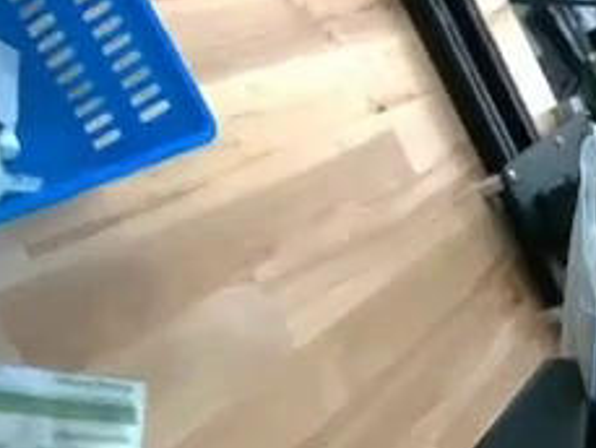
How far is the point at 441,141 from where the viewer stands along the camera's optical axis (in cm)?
57.3

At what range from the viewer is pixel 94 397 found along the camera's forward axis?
330 mm

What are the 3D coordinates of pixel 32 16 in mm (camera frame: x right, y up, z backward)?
(-99, 80, -361)

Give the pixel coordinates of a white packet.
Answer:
(586, 251)

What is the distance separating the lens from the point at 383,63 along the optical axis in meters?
0.556

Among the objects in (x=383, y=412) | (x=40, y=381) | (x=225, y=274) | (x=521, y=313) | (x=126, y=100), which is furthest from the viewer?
(x=521, y=313)

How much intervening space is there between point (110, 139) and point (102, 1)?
0.053 metres

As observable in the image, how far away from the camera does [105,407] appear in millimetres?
331

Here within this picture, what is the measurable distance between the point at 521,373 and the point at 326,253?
0.181m

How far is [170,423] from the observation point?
34.9 cm

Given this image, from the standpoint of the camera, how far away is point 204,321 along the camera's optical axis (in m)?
0.380

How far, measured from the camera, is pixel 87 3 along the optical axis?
349 mm

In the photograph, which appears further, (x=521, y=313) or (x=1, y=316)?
(x=521, y=313)

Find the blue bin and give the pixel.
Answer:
(81, 19)

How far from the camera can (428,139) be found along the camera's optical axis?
1.848 feet

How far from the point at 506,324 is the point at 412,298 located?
0.098m

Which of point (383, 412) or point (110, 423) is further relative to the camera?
point (383, 412)

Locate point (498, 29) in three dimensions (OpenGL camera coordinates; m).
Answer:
(0.166, 0.161, -0.689)

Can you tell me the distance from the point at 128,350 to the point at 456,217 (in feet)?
0.886
